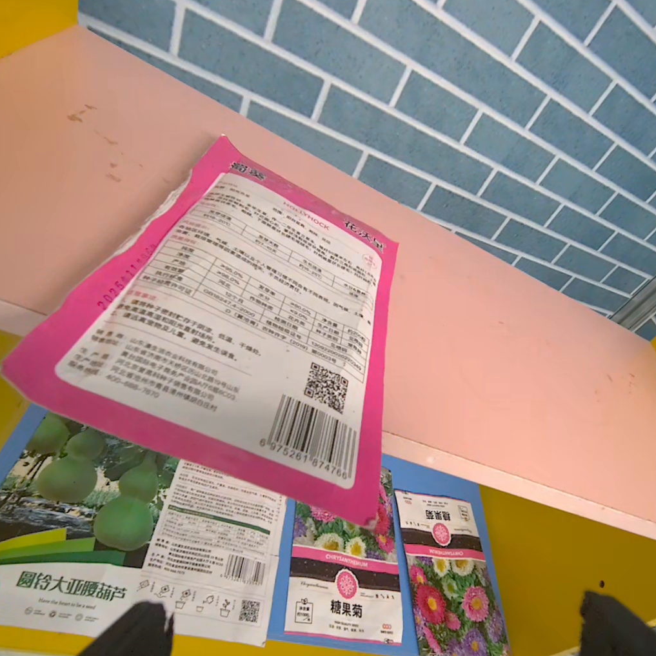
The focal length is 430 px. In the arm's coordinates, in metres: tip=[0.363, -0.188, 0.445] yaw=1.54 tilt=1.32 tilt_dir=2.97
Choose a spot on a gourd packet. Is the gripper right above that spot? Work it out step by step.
Gourd packet: pixel (88, 514)
Where the gripper would land: (322, 640)
Gap right in the picture ~ -0.090 m
Gap up in the picture ~ 0.131 m
Picture right, in the arm's axes = (cos(yaw), sin(yaw)) = (cos(1.54), sin(1.54)) = (0.031, 1.000)
Picture up, in the arm's axes = (-sin(yaw), cos(yaw)) = (-1.000, 0.031)
Move = gap right * picture right + gap up * picture up = -0.090 * (0.031, 1.000) + 0.131 * (-1.000, 0.031) = (-0.134, -0.086) m
Goal = tip + move = (0.363, -0.188) + (-0.134, -0.086) = (0.229, -0.274) m
Distance to move = sqrt((-0.134)**2 + (-0.086)**2) = 0.159 m
Lined up (within 0.02 m)? 0.159 >= 0.02, so no
